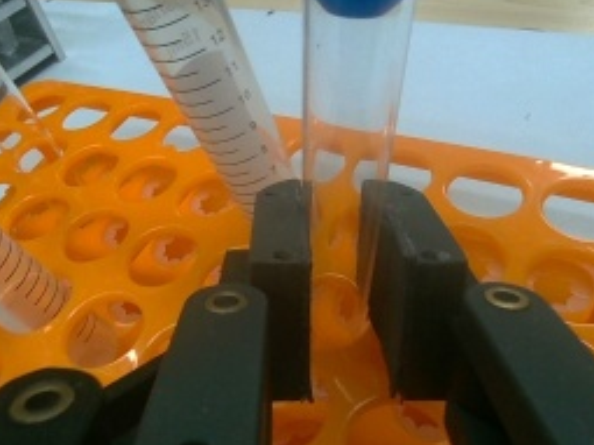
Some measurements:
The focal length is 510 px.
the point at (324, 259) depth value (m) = 0.09
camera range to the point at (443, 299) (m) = 0.08
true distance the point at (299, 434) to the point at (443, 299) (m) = 0.03
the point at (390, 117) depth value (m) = 0.07
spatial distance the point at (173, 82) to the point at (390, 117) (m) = 0.04
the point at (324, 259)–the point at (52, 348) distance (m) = 0.07
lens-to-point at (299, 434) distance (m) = 0.08
